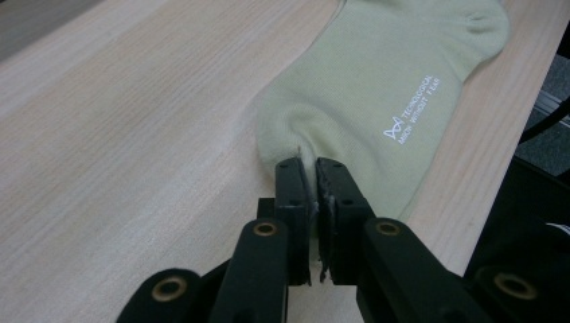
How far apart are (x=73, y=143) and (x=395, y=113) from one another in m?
0.147

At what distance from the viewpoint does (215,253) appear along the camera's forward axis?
11.0 cm

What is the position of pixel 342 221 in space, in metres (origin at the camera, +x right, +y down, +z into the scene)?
(0.014, 0.015, 0.072)

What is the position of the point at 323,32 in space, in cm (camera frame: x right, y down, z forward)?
(2.1, -7.2, 16.2)

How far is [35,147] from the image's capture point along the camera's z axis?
0.117 m

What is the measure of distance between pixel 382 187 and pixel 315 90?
5.9 cm

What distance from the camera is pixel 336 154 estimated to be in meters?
0.119

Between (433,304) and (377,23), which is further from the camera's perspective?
(377,23)

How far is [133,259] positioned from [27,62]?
10.5cm

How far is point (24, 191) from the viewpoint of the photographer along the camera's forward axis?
0.110 m

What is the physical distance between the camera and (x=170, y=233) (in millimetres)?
111

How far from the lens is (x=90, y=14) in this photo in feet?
0.485

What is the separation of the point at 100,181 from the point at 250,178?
0.060 meters

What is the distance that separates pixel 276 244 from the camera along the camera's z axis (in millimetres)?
62

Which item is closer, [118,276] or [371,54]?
[118,276]

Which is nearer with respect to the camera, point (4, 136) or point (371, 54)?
point (4, 136)

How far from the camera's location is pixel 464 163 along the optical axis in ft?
0.464

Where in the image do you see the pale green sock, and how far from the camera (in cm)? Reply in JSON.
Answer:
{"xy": [375, 94], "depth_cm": 15.0}

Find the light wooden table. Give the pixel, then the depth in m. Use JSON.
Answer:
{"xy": [135, 147], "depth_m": 0.123}
